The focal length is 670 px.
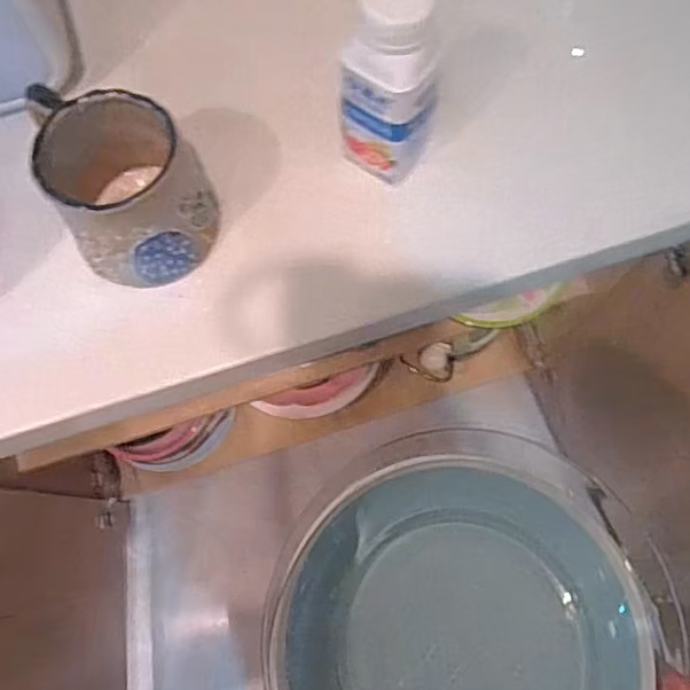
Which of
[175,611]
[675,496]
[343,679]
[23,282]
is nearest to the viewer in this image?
[343,679]

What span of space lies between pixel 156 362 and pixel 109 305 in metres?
0.05

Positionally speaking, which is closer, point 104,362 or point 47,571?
point 104,362

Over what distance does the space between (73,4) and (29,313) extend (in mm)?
246

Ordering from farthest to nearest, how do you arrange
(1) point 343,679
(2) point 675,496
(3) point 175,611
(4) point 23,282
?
(3) point 175,611 > (2) point 675,496 > (4) point 23,282 > (1) point 343,679

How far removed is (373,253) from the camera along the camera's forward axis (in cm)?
44.4

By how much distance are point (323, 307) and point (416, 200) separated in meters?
0.10

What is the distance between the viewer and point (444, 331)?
85.1 centimetres

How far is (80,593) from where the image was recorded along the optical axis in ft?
2.93

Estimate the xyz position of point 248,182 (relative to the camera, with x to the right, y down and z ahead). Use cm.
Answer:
(-6.8, -11.3, 46.4)

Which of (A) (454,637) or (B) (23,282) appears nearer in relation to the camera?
(A) (454,637)

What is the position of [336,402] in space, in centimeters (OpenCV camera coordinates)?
(-1.4, 9.2, 106.6)

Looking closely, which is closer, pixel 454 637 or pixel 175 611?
pixel 454 637

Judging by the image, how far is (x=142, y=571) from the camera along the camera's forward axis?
1.16m

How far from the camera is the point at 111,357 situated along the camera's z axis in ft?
1.46

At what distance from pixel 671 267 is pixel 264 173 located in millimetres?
411

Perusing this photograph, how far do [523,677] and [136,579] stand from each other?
0.93 m

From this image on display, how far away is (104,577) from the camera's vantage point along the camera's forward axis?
981mm

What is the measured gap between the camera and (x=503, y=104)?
485 mm

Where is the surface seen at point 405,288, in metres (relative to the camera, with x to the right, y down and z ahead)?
(0.040, -0.038, 0.439)

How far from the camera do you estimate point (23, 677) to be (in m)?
0.74

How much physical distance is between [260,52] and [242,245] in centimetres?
15.8

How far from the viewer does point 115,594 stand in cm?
100.9
